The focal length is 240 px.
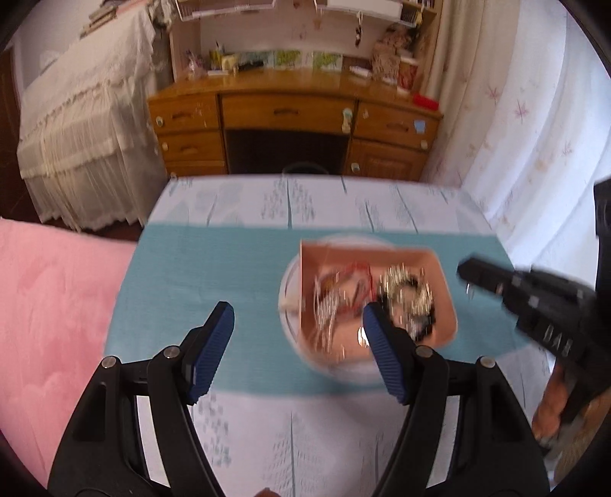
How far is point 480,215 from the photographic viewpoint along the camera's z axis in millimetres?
401

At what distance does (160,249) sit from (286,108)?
67.4 centimetres

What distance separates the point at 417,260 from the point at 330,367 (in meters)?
0.175

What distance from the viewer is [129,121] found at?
2.382 ft

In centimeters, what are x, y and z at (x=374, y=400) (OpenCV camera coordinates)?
(7.9, 16.7, 19.5)

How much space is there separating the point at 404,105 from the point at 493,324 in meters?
0.754

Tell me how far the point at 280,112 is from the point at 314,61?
58.4 cm

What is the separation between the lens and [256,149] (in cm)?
88.9

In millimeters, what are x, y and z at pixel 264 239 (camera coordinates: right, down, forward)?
(-50, -2, 330)

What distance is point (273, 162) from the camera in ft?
3.063

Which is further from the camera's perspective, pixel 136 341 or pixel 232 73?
pixel 232 73

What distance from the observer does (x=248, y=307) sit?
262 millimetres

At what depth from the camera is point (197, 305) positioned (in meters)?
0.258

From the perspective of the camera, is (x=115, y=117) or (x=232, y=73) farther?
(x=232, y=73)

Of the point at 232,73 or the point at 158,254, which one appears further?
the point at 232,73

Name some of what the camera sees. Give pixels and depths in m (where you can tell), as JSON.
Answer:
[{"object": "wooden desk", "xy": [290, 114], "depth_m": 0.764}, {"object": "plate", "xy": [290, 279], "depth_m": 0.290}, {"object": "pink bed", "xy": [50, 306]}]

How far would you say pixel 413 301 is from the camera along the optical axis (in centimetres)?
25.1

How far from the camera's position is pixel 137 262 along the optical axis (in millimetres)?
288
